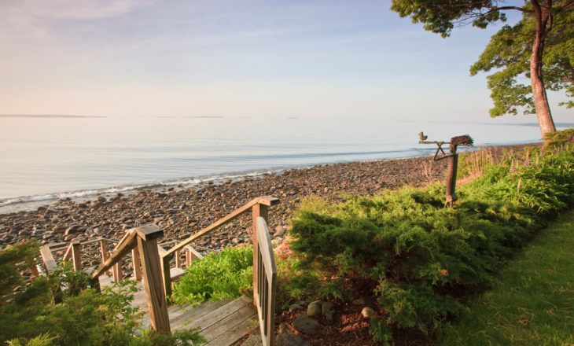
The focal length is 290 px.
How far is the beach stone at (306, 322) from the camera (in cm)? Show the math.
Edge pixels: (295, 318), (316, 331)
True size ≈ 24.7 cm
Apparent size = √((316 − 295)² + (331 − 318)²) = 25 px
Distance = focal length × true size ÷ apparent size = 290 × 24.7 ÷ 25 = 286.5 cm
